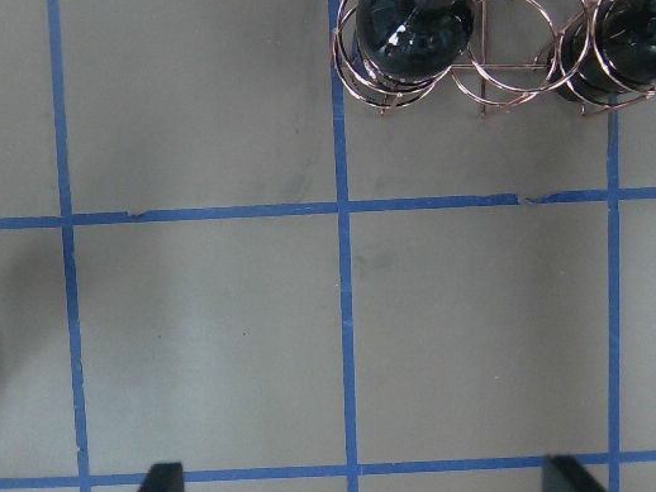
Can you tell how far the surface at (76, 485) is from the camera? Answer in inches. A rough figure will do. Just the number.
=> 21
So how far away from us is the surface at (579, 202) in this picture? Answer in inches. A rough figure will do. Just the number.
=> 20
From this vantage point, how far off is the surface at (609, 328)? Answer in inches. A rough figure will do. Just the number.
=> 21
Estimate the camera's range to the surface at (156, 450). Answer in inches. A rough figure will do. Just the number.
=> 21
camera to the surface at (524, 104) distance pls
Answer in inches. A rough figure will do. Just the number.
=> 20
